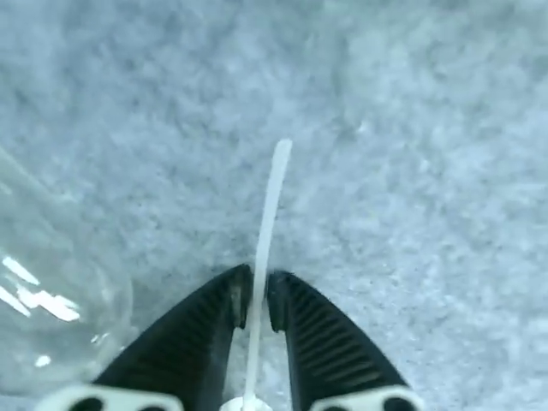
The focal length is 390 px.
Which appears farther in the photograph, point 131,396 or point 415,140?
point 415,140

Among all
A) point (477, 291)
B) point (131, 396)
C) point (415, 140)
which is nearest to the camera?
point (131, 396)

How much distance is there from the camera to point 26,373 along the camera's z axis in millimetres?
146

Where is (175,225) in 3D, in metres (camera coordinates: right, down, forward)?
(-0.031, 0.006, 0.110)

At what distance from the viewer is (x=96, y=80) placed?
9.2 cm

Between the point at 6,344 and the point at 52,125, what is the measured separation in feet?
0.299

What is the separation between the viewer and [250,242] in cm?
11.1

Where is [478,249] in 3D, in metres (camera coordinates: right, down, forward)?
(0.054, 0.012, 0.108)

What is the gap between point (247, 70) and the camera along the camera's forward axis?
3.51 inches

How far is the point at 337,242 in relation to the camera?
11.0 centimetres

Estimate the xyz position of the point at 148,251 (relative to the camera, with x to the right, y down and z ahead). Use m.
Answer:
(-0.040, 0.014, 0.115)

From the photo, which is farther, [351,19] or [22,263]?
[22,263]

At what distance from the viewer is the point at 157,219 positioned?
11.0cm

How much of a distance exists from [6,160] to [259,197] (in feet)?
0.224

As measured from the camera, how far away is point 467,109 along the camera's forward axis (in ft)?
0.296

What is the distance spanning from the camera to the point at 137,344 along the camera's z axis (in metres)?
0.088

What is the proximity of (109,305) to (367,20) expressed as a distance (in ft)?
0.369

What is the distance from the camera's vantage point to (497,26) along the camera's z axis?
8.2 cm

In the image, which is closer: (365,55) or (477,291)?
(365,55)

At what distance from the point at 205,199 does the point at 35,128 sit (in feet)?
0.151

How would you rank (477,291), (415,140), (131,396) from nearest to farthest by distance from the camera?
(131,396)
(415,140)
(477,291)
